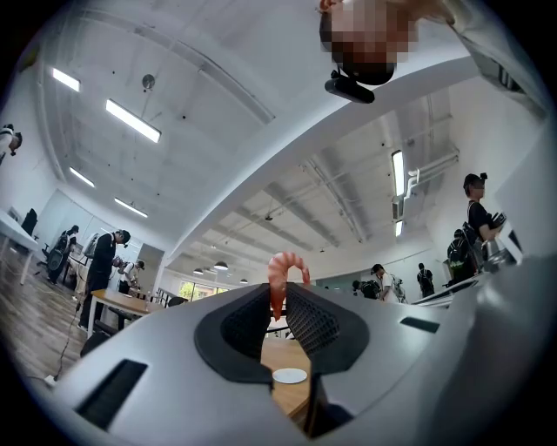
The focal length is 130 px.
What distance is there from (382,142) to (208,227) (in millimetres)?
3520

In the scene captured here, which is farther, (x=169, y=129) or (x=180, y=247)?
(x=180, y=247)

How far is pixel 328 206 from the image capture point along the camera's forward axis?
3824 millimetres

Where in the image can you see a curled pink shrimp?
[281,280]

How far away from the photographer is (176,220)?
4.471 meters

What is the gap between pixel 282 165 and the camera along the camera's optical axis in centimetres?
108.2

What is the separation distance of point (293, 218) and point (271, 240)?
1.944m

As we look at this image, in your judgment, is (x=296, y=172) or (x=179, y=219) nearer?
(x=296, y=172)

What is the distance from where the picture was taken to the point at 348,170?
252.9 cm

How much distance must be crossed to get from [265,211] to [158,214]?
413.5cm

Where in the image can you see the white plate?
[288, 376]

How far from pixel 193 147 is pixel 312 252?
21.778 feet

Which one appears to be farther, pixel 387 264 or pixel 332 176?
pixel 387 264

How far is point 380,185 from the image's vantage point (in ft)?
9.141

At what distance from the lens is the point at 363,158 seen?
2.258 meters

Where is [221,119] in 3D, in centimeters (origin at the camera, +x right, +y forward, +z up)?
(-97.1, 189.7, 179.3)

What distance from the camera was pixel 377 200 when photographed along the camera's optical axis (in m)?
3.249

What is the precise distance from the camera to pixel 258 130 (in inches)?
82.27

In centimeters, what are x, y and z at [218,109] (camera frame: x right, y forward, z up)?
(-99.5, 173.7, 190.6)
